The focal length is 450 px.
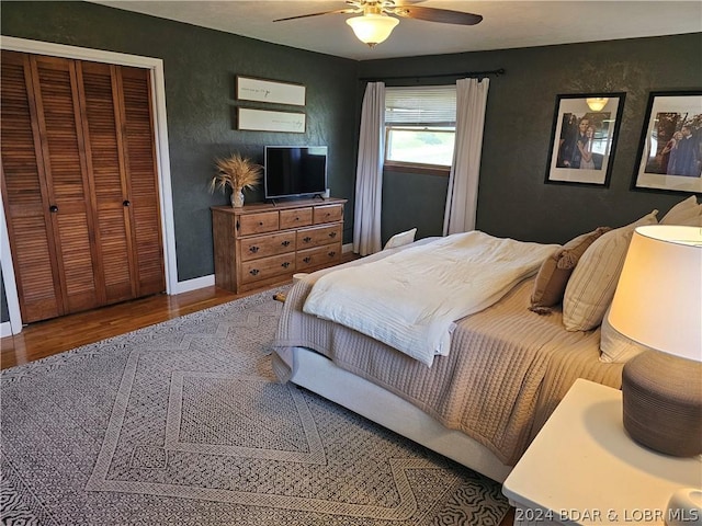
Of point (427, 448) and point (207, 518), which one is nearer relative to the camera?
point (207, 518)

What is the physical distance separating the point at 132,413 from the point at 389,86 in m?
4.41

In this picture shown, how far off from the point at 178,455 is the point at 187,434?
0.16 meters

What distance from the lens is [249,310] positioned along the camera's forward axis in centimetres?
395

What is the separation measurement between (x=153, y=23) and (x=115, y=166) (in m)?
1.19

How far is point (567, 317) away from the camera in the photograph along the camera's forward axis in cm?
202

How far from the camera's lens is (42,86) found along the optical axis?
321 cm

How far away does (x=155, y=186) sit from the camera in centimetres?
399

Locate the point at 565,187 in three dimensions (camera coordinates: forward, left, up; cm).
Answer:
(435, -205, 72)

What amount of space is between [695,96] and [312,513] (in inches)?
162

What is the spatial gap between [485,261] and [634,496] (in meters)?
1.97

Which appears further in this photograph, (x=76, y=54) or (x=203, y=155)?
(x=203, y=155)

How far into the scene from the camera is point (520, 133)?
4516 mm

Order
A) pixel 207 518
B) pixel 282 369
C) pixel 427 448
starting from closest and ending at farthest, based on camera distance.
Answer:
pixel 207 518
pixel 427 448
pixel 282 369

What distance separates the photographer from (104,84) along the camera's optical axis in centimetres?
352

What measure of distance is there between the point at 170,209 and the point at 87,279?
0.90m

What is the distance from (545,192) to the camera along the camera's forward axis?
4.47 meters

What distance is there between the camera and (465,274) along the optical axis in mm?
2635

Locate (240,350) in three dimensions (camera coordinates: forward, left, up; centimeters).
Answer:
(323, 78, -62)

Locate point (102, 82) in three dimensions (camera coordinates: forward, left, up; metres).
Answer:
(3.51, 1.92, 1.39)

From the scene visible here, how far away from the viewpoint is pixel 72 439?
2.24m

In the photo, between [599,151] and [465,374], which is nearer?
[465,374]

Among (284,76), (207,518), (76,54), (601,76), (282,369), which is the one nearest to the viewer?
(207,518)
